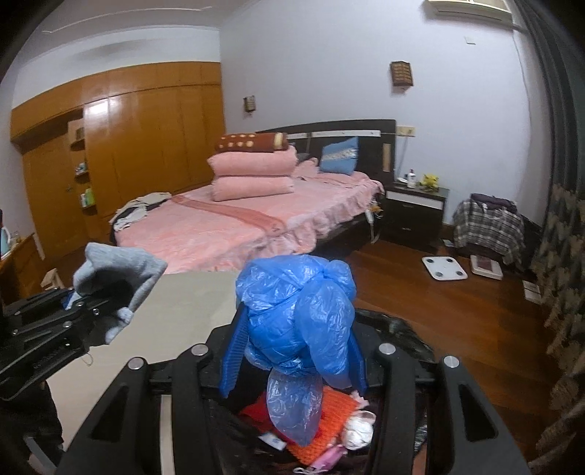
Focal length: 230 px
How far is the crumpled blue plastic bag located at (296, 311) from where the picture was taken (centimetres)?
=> About 10.1 cm.
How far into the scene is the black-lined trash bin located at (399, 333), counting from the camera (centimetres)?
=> About 31.7 cm.
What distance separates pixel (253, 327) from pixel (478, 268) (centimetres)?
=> About 174.5 cm.
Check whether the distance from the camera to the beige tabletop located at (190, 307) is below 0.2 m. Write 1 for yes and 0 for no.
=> 0
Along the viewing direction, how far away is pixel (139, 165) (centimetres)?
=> About 252.5 cm.
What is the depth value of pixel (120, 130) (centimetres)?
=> About 210.1 cm.
